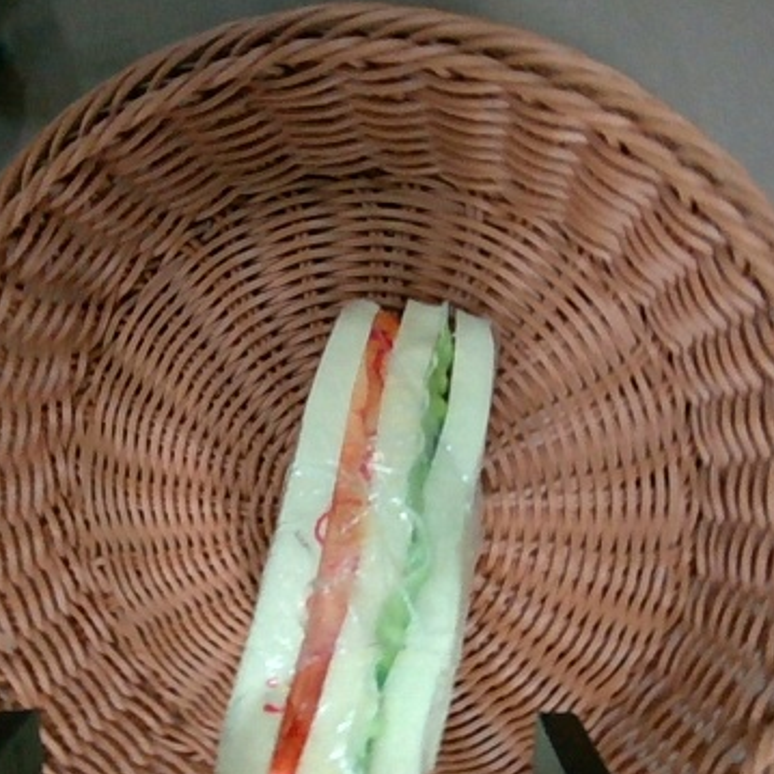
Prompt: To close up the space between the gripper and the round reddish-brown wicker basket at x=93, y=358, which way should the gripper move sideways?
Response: left

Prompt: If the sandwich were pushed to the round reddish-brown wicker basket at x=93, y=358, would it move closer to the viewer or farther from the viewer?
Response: farther

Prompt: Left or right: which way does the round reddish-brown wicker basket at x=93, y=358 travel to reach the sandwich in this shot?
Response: right

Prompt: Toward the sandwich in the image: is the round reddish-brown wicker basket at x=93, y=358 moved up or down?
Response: down

